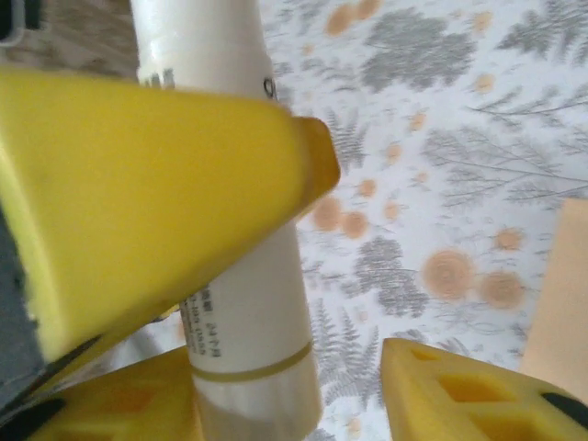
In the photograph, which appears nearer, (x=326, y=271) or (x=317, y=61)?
(x=326, y=271)

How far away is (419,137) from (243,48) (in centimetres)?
30.4

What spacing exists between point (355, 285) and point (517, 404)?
0.300 meters

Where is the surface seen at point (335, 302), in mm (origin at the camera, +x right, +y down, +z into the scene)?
(40, 85, 370)

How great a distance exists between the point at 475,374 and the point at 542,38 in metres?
0.306

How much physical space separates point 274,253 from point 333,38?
44.0 cm

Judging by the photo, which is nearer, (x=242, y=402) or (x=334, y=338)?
(x=242, y=402)

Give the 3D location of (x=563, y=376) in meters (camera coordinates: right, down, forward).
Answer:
(0.174, 0.101, 0.231)

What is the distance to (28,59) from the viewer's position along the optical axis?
20.69 inches

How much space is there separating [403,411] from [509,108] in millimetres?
283

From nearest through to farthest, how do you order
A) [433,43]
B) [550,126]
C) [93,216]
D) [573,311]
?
[93,216]
[573,311]
[550,126]
[433,43]

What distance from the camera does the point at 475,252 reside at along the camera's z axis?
0.283m

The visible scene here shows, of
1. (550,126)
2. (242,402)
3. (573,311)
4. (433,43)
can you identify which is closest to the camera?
(242,402)

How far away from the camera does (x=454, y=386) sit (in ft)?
0.237

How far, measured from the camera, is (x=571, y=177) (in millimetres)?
246

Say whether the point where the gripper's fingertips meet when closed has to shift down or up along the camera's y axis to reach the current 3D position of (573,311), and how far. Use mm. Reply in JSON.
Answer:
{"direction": "down", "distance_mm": 25}

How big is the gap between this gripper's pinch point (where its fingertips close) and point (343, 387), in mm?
288

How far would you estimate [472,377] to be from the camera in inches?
2.80

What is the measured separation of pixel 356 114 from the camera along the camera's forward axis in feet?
1.281

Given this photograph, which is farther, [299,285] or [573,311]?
[573,311]

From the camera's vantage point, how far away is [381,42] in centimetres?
38.3

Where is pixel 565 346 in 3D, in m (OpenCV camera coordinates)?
(0.177, 0.083, 0.233)

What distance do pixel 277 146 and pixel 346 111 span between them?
1.234 ft

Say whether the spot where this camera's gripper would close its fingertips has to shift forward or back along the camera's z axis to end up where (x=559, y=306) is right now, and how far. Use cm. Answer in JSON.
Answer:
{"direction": "forward", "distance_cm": 14.6}

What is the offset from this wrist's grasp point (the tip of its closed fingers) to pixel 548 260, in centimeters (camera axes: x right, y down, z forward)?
(17.4, -0.8, 15.4)

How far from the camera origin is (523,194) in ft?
0.871

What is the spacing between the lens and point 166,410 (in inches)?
2.38
